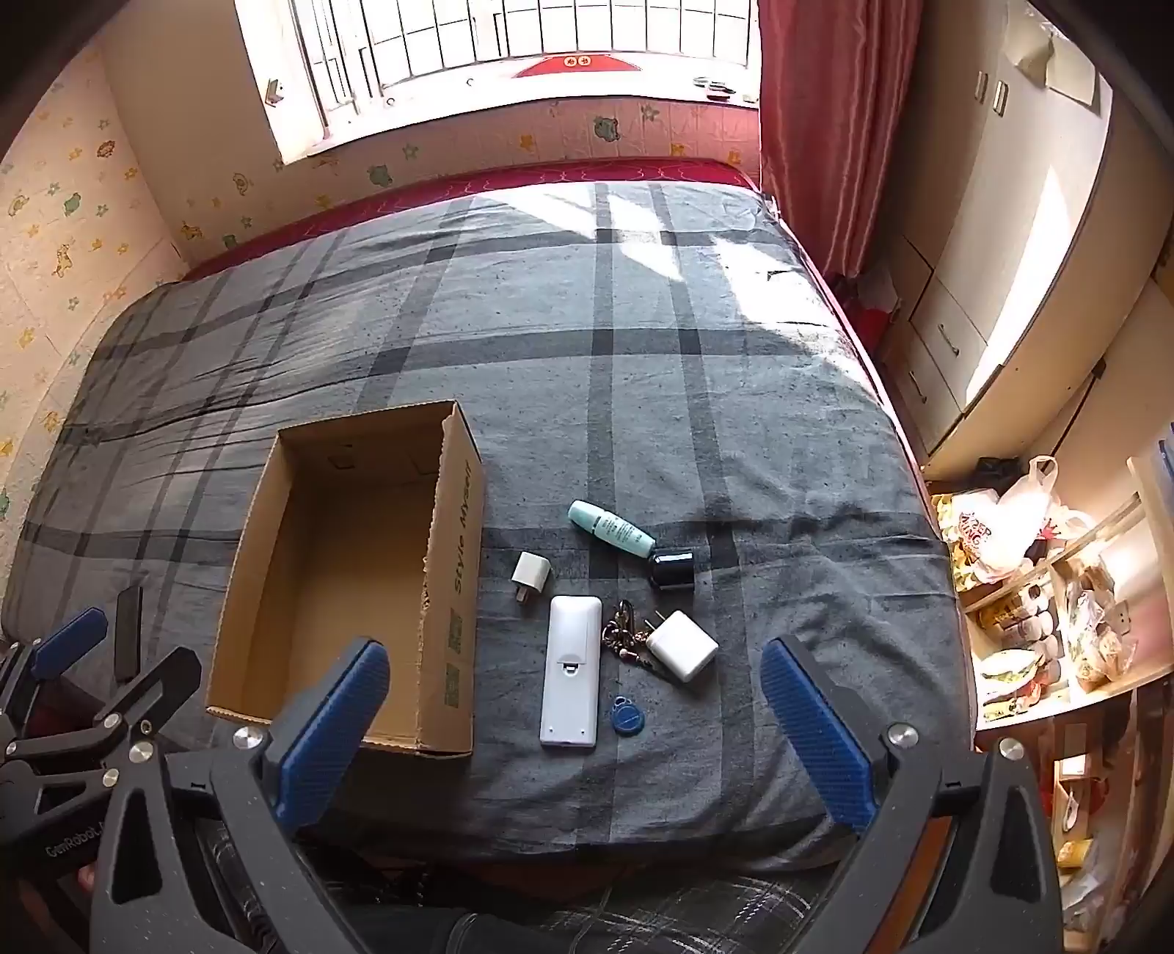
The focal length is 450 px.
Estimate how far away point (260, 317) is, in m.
0.72
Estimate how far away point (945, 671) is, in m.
0.31
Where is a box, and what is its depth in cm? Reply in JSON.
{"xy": [360, 538], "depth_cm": 45.6}
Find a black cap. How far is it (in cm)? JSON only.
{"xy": [670, 568], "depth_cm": 38.7}
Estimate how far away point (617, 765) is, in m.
0.33
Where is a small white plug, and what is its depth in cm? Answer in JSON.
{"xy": [532, 571], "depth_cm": 40.4}
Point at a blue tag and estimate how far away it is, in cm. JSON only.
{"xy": [625, 713], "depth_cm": 35.0}
